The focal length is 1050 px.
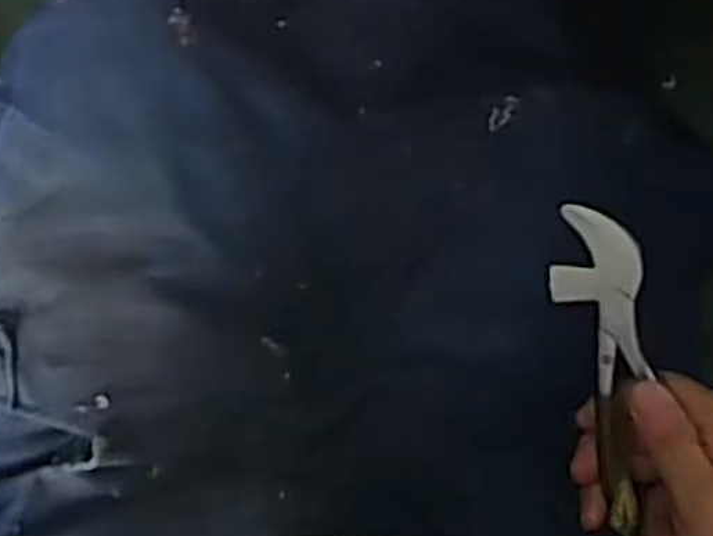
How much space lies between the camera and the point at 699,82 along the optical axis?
1030 millimetres

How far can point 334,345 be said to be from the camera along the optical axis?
21.67 inches

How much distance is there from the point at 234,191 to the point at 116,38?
3.68 inches

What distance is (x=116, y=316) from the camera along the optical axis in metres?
0.511

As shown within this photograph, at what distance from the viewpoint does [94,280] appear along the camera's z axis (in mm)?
509

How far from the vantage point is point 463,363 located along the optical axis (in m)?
0.545

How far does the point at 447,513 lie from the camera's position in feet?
1.754

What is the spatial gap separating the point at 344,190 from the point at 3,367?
7.10 inches

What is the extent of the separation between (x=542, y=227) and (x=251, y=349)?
0.160 m

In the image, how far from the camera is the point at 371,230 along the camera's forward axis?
55.0 centimetres

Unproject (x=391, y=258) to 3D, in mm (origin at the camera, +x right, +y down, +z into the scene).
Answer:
(18, -5, 551)

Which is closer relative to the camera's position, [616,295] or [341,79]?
[616,295]

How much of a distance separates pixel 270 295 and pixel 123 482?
4.38 inches

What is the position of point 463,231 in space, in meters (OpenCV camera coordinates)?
(0.055, -0.019, 0.544)

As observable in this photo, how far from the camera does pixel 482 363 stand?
1.783ft

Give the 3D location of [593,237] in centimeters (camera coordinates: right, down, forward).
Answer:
(11.1, -1.4, 48.6)

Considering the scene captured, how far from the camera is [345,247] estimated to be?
551 millimetres

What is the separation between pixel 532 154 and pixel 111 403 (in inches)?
9.30

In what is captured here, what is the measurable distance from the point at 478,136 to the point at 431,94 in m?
0.036

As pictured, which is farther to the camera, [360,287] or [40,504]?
[360,287]

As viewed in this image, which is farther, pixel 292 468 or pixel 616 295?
pixel 292 468
